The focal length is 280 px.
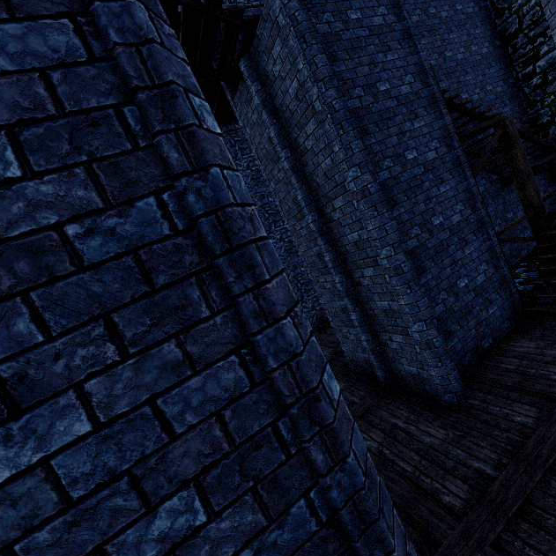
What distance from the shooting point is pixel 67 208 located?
1.06m

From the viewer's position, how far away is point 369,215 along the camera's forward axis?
4.96 m

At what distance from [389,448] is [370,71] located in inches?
286

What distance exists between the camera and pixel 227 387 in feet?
3.99

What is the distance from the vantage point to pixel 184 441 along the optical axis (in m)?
1.14

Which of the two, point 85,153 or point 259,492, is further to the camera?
point 259,492

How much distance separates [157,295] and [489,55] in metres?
15.1

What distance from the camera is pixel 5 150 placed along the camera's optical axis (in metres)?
1.01

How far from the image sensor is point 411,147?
5.99 meters

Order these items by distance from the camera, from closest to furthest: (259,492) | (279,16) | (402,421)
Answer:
(259,492) → (279,16) → (402,421)

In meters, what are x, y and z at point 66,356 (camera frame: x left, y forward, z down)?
(0.77, 1.02, 0.29)

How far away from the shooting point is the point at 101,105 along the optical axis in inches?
44.6

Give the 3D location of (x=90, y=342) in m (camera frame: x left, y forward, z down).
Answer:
(0.70, 1.05, 0.24)

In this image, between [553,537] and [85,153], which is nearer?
[85,153]

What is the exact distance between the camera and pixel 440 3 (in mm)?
9759

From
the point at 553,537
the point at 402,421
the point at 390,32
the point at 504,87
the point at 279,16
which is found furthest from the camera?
the point at 504,87

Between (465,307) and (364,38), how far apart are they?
604 centimetres

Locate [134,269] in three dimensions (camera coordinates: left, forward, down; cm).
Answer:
(57, 113, -3)

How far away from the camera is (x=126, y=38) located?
116 cm

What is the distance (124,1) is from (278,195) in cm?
643

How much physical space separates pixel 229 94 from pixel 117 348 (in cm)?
806

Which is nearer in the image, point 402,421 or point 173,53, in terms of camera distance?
point 173,53

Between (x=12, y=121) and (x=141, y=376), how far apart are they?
1047mm
